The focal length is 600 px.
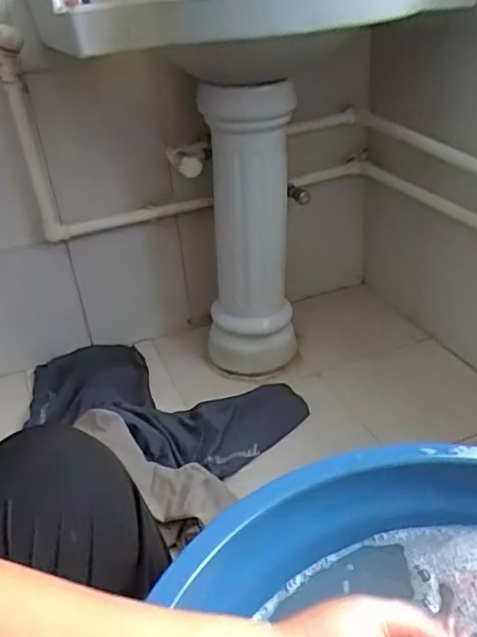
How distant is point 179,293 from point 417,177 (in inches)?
24.26

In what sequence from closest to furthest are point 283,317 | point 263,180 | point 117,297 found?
point 263,180 → point 283,317 → point 117,297

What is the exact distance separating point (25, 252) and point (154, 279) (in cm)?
29.6

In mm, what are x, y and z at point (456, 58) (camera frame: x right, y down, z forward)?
(414, -494, 1142)

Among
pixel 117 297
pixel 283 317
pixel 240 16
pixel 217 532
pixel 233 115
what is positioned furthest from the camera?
pixel 117 297

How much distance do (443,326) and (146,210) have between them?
86.8 centimetres

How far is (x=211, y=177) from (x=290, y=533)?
2.724ft

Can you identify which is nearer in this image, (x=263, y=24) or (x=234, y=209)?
(x=263, y=24)

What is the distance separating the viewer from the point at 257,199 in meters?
1.18

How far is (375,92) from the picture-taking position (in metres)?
1.25

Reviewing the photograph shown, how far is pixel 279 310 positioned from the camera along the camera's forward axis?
128.5 centimetres

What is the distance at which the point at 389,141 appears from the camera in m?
1.31

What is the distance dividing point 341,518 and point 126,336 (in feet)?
3.49

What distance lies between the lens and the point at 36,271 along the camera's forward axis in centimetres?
130.6

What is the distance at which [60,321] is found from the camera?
1378mm

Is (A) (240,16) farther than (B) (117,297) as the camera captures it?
No

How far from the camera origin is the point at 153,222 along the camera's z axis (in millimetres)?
1281

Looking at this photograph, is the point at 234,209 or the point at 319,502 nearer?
the point at 319,502

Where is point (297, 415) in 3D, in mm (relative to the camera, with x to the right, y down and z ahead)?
(111, 184, 1141)

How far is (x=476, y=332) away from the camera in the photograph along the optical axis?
5.127 ft

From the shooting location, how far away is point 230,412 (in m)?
1.16

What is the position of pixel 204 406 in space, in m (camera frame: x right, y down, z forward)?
(-0.066, 0.173, 1.180)

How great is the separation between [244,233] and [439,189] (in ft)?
1.60
